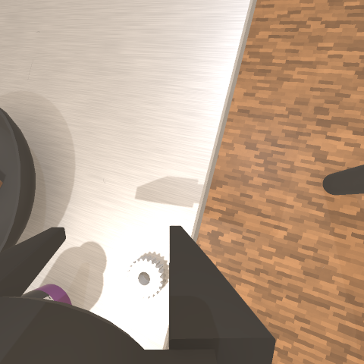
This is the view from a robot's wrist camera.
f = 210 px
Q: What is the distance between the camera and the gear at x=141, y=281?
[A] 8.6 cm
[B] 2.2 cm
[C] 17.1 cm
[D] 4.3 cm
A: C
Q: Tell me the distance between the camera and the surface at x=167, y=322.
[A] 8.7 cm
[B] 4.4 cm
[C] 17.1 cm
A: C
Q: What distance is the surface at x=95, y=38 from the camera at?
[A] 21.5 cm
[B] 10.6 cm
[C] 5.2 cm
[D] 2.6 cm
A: A
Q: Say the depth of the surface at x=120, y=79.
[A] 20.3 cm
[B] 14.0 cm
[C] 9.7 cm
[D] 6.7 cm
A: A
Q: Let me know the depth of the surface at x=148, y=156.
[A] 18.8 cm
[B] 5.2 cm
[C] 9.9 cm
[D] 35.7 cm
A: A
